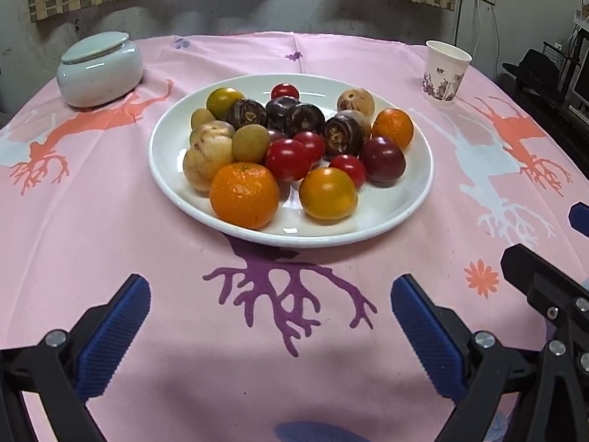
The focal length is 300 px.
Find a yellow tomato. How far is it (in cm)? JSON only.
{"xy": [327, 190], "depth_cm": 19.8}
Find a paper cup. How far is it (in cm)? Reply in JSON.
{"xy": [446, 63], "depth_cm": 33.3}
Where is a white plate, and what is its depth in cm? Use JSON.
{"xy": [384, 208], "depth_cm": 22.4}
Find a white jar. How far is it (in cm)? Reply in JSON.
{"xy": [100, 69], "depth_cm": 33.3}
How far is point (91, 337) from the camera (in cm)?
6.7
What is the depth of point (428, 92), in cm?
38.2
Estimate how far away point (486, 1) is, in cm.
82.4
